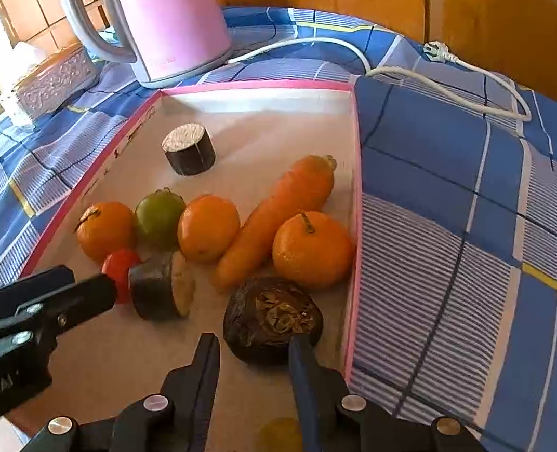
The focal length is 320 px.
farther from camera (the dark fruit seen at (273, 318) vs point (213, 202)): Point (213, 202).
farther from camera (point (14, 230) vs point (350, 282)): Point (14, 230).
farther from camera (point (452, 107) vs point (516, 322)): Point (452, 107).
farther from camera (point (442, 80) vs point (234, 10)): Point (234, 10).
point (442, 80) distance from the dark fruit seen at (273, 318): 32.0 centimetres.
